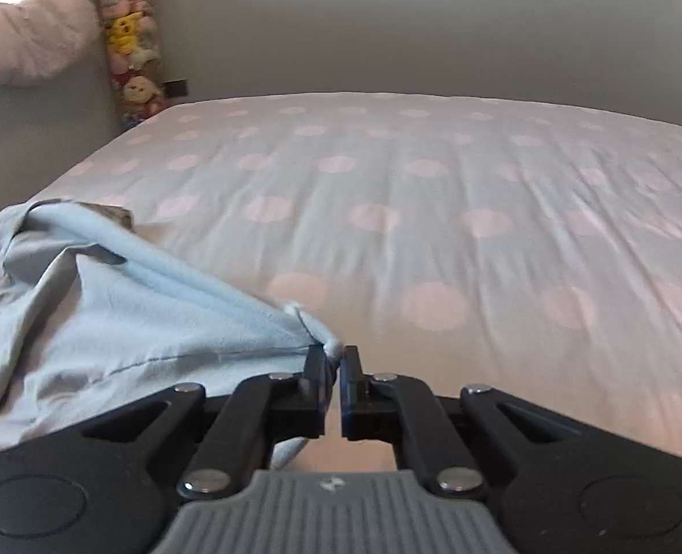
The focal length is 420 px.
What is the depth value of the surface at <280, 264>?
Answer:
Approx. 19.5 in
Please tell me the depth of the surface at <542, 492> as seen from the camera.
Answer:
Approx. 2.1 in
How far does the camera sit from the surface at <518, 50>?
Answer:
Approx. 61.9 in
